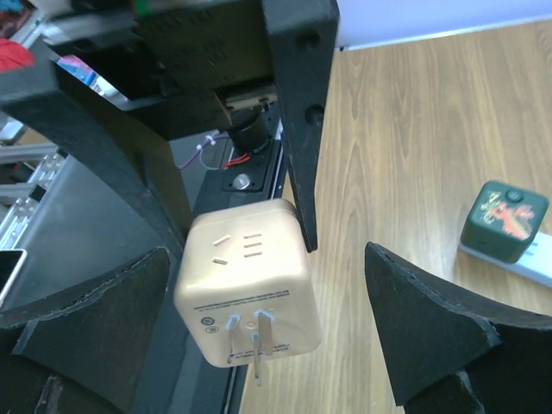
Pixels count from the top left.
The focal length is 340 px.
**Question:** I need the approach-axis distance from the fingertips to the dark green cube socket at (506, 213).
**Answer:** 11.9 cm.

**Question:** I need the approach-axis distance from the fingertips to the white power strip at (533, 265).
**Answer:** 9.3 cm.

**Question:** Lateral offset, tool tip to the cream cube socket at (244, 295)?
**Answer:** 0.9 cm left.

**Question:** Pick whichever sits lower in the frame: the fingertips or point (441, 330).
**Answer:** Point (441, 330).

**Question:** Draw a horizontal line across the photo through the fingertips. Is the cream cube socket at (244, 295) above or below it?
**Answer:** Below.

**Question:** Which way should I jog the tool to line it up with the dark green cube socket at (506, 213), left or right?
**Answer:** Right.

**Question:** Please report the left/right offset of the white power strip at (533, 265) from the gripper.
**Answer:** 26.5 cm right.

